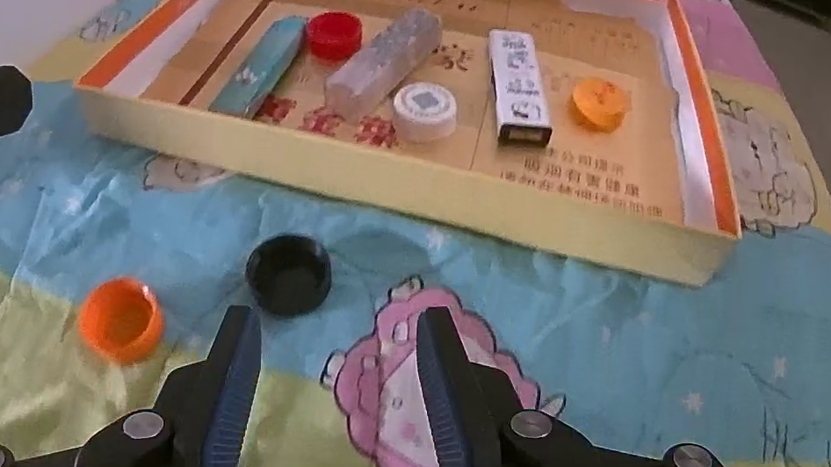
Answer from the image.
Is a gripper opening of 0.075 meters too small to fit around the black cap at 286,270?
no

Consider the black cap at 286,270. Is the orange cap at 120,318 to its right or its left in the image?
left

